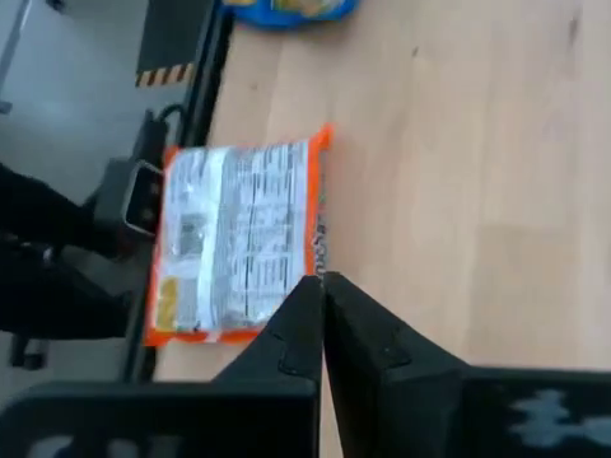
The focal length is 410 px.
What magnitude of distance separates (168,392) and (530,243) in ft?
0.770

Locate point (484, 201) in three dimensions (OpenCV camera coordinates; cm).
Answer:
(10.1, -1.5, 24.1)

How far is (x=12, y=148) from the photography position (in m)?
1.543

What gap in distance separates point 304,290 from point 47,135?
1.757 meters

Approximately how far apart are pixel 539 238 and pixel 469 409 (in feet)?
0.719

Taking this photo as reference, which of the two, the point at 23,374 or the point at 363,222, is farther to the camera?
the point at 23,374

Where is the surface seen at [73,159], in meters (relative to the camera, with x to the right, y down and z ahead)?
(-0.834, -0.249, 1.423)

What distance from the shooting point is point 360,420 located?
0.236 ft

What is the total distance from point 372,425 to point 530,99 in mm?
244

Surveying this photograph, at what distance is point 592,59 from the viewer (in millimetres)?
246

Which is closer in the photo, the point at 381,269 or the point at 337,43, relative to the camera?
the point at 381,269

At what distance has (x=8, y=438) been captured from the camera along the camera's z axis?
3.5 centimetres

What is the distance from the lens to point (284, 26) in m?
0.304

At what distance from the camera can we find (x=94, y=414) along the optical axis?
35 millimetres

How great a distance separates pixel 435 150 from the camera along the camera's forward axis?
257 mm

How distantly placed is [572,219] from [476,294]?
0.206 ft

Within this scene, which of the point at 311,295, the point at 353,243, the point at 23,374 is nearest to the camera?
the point at 311,295

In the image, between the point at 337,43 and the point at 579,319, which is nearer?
the point at 579,319

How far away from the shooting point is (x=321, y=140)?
0.258m

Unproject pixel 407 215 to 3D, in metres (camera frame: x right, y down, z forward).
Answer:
(0.060, -0.008, 0.251)

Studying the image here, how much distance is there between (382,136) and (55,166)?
1.530 meters

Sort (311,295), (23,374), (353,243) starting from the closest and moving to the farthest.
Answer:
(311,295), (353,243), (23,374)

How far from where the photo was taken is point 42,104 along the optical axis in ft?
5.116
